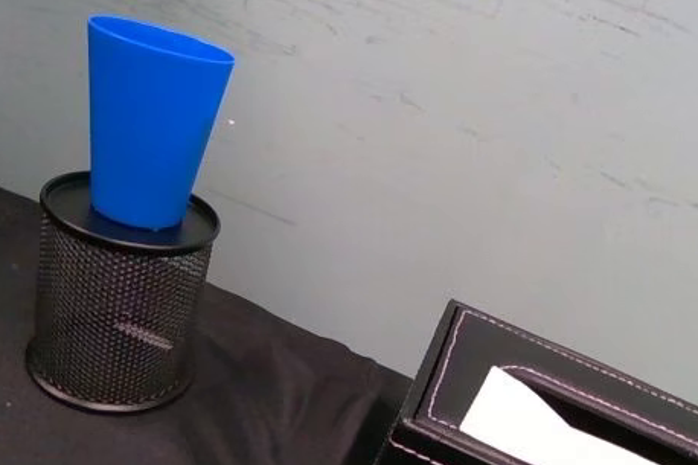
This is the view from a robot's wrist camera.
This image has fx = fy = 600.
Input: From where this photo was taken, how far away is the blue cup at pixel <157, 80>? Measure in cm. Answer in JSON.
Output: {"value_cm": 24.0}
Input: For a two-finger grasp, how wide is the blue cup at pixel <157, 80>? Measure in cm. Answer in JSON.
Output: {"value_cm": 5.0}
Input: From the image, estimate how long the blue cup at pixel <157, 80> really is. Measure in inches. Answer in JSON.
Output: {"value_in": 3.7}
